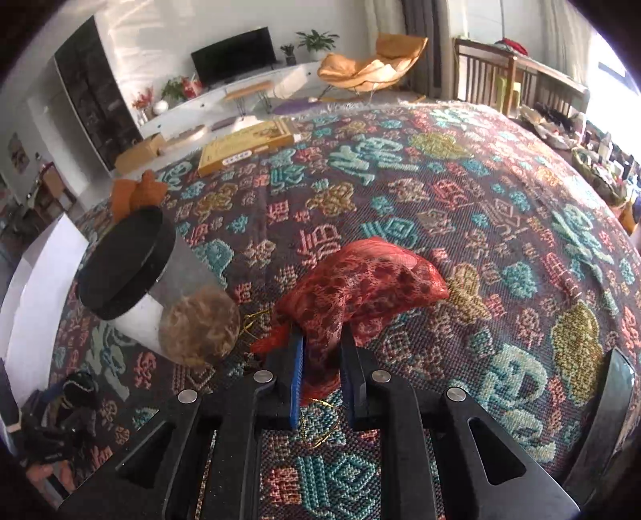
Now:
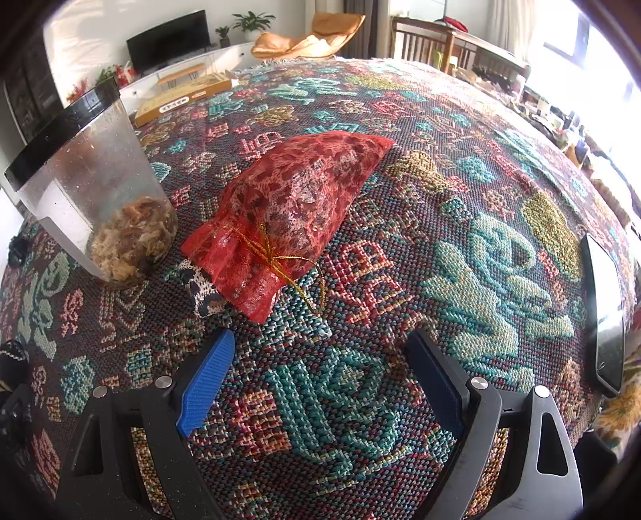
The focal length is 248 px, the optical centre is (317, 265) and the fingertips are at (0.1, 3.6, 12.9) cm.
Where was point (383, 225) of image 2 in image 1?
[409, 360]
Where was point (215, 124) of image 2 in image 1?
[276, 199]
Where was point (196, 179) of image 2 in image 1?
[256, 275]
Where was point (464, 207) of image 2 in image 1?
[489, 341]
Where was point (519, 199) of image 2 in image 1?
[555, 315]
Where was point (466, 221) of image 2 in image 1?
[486, 356]
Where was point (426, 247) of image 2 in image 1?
[439, 384]
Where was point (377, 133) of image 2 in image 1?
[429, 238]
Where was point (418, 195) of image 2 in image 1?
[450, 329]
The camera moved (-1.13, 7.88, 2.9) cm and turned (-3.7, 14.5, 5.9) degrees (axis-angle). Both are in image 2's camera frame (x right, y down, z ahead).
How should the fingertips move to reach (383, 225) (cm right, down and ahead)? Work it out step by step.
Match in image 1: (409, 360)
Lens distortion: too large to triangulate
Depth ~ 15.1 cm
Right of the camera ~ 4.2 cm
Down from the camera ~ -2.5 cm
From the fingertips = (right, down, depth) - fingertips = (4.2, -2.5, 15.1) - (0.1, 3.6, 12.9) = (4.1, -6.1, 2.2) cm
Between the fingers? no
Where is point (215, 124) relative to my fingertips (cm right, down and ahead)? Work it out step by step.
Match in image 1: (276, 199)
Lens distortion: too large to triangulate
Depth ~ 24.4 cm
Right of the camera ~ -12.2 cm
Down from the camera ~ -16.9 cm
From the fingertips = (right, down, depth) - fingertips = (-12.2, -16.9, 24.4) - (0.1, 3.6, 12.9) = (-12.3, -20.5, 11.5) cm
Between the fingers? no
